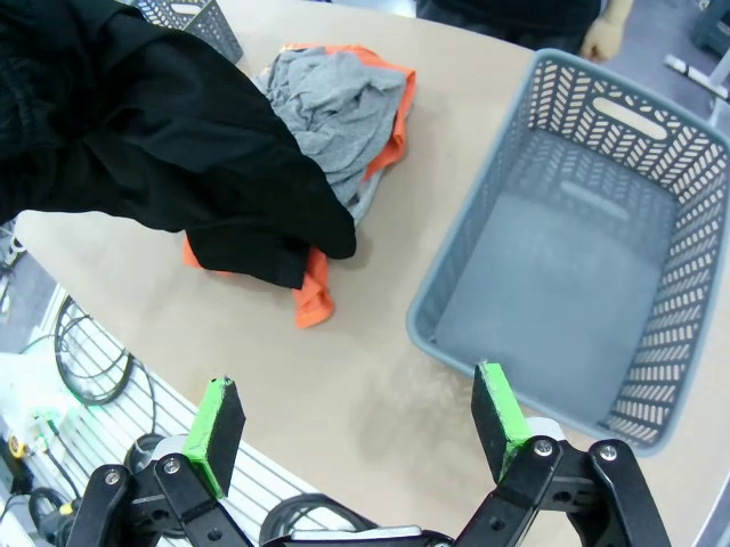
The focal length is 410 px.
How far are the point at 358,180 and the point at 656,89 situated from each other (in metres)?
1.69

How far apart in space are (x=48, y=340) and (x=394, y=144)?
0.79 metres

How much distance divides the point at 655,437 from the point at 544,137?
33.8 centimetres

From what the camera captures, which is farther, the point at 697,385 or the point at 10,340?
the point at 10,340

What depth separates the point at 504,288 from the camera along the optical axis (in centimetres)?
40.2

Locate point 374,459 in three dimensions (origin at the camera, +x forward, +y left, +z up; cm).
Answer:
(39.4, -0.9, -17.5)

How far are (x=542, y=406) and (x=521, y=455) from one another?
0.21m

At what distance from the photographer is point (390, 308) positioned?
1.395 ft

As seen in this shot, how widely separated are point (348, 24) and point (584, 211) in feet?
1.39

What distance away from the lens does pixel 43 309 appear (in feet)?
5.57

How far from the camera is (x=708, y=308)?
0.24m

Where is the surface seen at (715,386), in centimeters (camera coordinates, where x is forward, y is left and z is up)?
(32.7, -38.2, -11.0)

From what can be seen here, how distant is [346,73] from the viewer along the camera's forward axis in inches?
15.56

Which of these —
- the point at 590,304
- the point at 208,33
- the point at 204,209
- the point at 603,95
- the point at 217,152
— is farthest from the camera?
the point at 208,33

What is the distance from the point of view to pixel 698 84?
4.120ft

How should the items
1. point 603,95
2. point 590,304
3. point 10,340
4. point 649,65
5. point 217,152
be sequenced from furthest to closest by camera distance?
point 10,340 > point 649,65 > point 590,304 > point 603,95 > point 217,152

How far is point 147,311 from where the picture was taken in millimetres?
489

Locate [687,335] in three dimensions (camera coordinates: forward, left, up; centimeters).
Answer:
(26.3, -26.0, -4.0)

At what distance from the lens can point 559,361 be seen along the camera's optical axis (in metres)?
0.38

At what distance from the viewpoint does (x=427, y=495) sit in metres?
0.38

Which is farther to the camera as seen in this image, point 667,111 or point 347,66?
point 347,66

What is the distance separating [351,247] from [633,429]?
300mm
